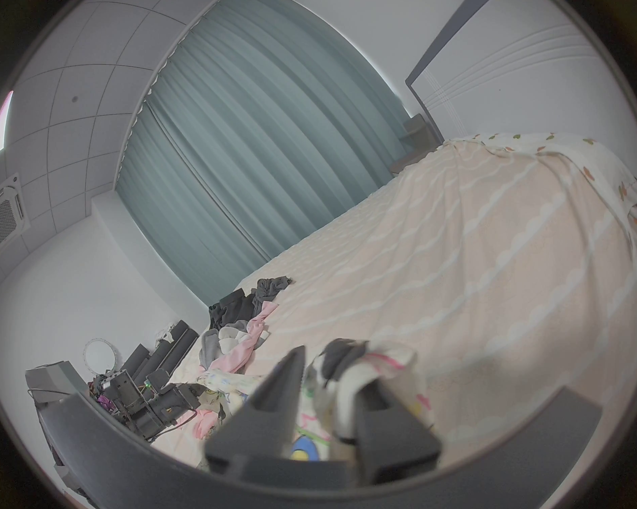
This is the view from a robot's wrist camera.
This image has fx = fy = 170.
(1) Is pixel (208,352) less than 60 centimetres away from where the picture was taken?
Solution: yes
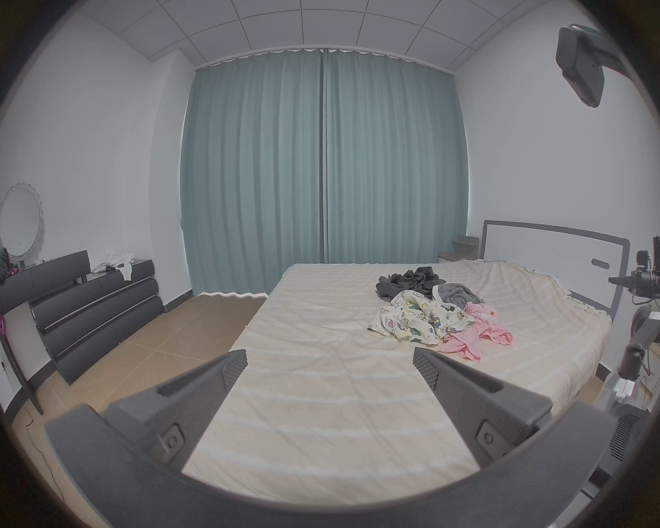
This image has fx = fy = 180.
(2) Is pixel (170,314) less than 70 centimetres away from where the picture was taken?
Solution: no
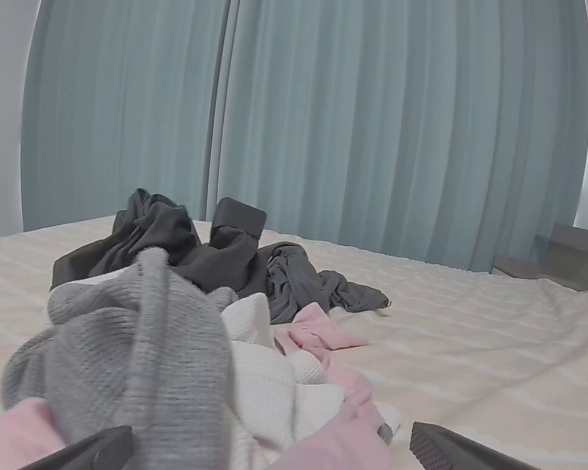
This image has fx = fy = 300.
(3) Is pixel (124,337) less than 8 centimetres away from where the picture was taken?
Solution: no
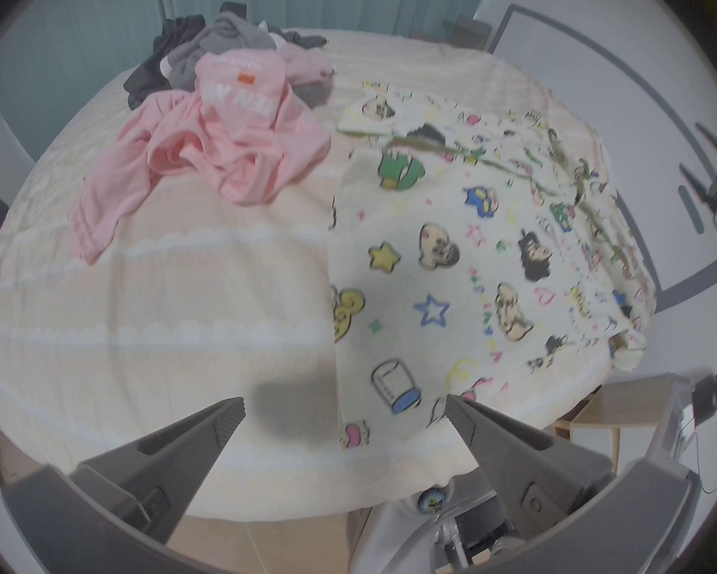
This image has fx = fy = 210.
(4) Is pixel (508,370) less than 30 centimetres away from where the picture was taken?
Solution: yes
